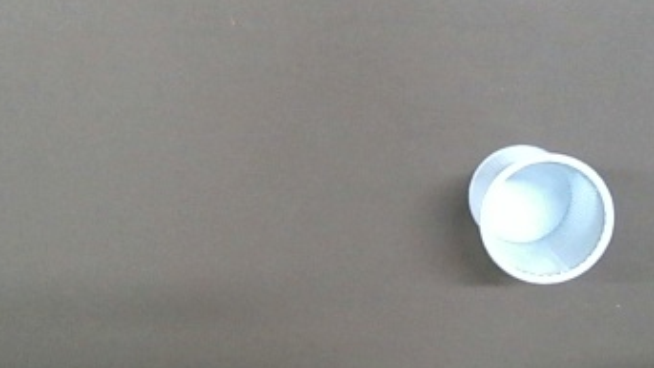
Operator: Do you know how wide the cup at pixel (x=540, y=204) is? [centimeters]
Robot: 9.3
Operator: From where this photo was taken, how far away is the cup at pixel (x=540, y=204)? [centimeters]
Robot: 59.1
